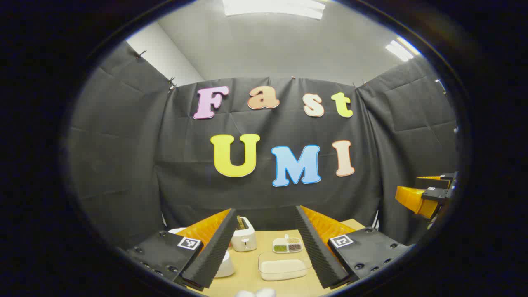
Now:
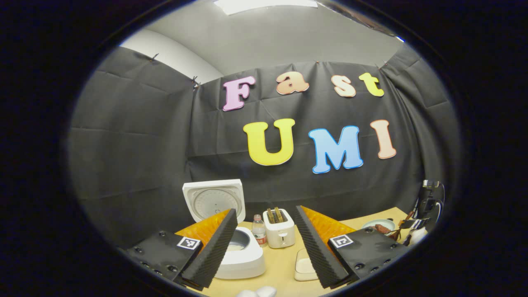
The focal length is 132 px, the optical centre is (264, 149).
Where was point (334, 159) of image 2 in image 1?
[293, 174]
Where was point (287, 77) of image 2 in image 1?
[260, 92]
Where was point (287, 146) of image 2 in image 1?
[250, 160]
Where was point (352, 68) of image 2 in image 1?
[327, 86]
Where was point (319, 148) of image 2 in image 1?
[280, 164]
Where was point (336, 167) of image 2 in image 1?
[295, 182]
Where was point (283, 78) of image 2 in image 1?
[256, 92]
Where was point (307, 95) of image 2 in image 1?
[276, 112]
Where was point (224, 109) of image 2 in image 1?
[194, 117]
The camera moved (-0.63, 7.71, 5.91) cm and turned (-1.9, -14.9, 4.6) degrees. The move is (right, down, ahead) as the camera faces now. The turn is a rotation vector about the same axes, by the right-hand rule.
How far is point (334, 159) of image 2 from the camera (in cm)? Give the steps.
Same point in image 1: (293, 174)
Lens distortion: too large to triangulate
Estimated depth ~ 78.2 cm
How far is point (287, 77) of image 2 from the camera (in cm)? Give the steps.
Same point in image 1: (260, 92)
Lens distortion: too large to triangulate
Estimated depth ~ 91.4 cm
